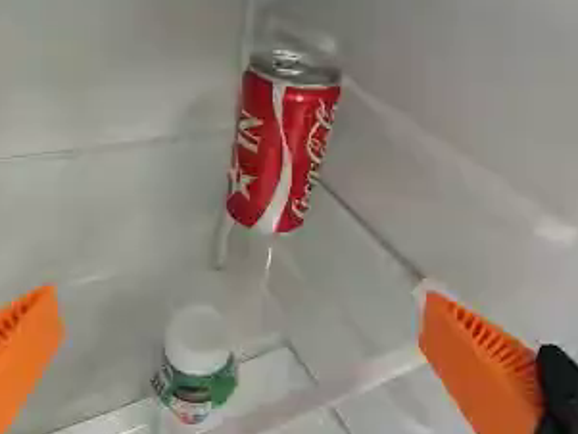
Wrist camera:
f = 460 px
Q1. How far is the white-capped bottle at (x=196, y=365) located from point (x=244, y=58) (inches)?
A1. 9.7 inches.

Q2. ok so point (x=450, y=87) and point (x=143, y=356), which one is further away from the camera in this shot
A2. Point (x=143, y=356).

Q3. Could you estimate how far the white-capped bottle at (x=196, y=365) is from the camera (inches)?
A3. 10.1 inches.

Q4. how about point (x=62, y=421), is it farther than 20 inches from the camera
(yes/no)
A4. No.

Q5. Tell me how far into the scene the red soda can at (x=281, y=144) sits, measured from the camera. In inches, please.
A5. 10.0 inches.

